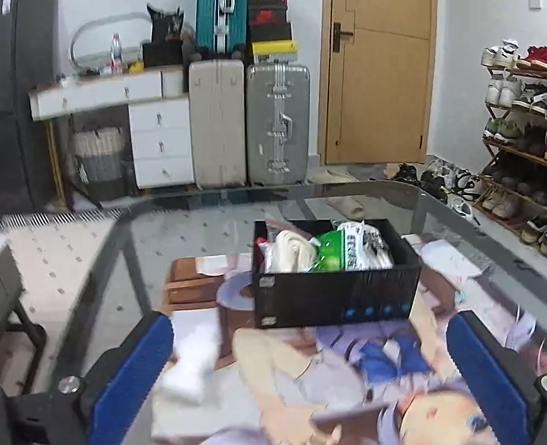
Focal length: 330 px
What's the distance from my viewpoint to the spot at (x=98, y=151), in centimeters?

Approximately 168.5 cm.

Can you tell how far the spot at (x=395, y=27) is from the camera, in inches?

It's 78.2 in away.

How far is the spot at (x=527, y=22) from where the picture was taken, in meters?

Estimated at 1.213 m.

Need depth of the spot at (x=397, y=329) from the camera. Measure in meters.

The depth is 0.329 m.

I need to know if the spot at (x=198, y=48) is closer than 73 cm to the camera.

no

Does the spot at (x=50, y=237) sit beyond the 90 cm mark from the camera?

yes

